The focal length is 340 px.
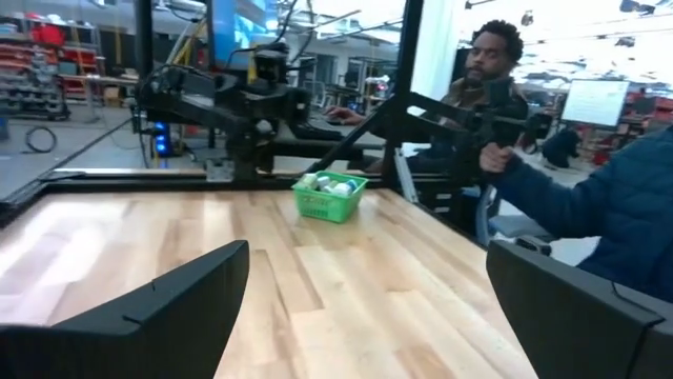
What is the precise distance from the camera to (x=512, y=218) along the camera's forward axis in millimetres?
922

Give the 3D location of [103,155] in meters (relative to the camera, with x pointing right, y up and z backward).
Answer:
(-2.633, 0.417, -3.768)

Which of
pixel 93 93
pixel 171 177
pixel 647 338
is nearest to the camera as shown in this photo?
pixel 647 338

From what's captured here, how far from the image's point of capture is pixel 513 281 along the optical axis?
93 mm

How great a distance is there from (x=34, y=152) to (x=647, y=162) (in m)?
4.918

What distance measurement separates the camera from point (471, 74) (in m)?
1.318

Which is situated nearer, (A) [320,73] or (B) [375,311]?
(B) [375,311]

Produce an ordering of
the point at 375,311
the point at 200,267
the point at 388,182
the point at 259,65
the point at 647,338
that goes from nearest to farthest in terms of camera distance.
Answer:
the point at 647,338
the point at 200,267
the point at 375,311
the point at 259,65
the point at 388,182

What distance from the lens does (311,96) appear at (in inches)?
24.33

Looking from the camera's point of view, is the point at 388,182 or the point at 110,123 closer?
the point at 388,182

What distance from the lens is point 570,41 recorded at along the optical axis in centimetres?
415.6

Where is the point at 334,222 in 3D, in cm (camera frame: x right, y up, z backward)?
(-0.9, -5.6, -63.7)

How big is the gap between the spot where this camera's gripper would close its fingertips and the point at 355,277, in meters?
0.365

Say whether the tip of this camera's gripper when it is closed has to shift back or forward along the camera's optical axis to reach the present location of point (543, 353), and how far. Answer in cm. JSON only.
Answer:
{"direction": "back", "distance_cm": 2.7}

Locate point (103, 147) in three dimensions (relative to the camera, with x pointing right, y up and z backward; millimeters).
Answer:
(-2835, 537, -4056)

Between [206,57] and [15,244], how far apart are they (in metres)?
0.646

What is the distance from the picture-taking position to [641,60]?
384.5cm

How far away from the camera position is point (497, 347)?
0.357 metres

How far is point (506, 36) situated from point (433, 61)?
7.871ft

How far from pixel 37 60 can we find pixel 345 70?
3.804 meters

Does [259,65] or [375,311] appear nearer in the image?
[375,311]

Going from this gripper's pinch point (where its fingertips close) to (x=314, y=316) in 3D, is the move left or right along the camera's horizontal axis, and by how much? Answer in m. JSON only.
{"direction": "left", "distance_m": 0.037}

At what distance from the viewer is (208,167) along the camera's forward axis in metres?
0.795

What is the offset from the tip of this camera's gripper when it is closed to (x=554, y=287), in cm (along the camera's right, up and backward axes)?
(3.9, -0.3, 3.2)

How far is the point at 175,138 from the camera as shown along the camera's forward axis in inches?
139.16

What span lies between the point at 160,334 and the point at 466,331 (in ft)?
1.256

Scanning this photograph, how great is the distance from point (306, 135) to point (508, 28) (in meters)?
0.863
